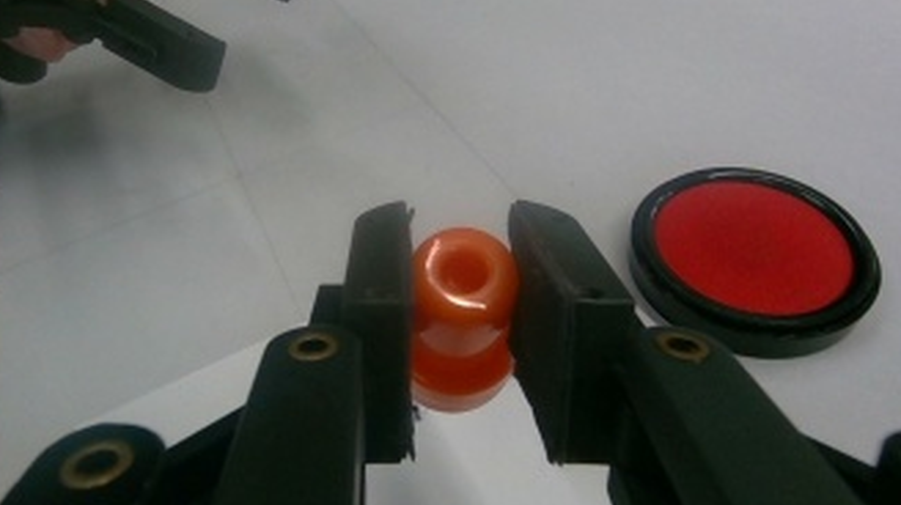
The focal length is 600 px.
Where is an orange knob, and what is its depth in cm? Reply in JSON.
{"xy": [460, 314], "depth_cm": 9.0}
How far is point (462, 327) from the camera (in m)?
0.090
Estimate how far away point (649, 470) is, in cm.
6.5
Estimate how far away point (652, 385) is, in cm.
6.4
